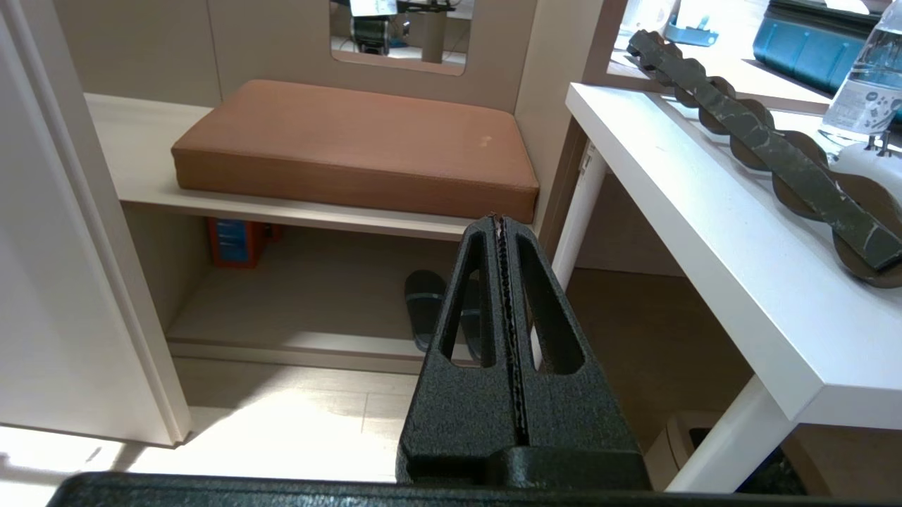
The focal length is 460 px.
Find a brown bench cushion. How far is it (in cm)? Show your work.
Location: (299, 141)
Endpoints: (188, 130), (531, 166)
Apparent size = √((531 − 188)² + (166 − 130)²) = 345 px
True size ≈ 64.8 cm
Distance = focal length × true size / apparent size = 460 × 64.8 / 345 = 86.4 cm
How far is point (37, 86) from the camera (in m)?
0.48
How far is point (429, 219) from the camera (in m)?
0.86
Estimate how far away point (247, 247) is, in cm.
115.9
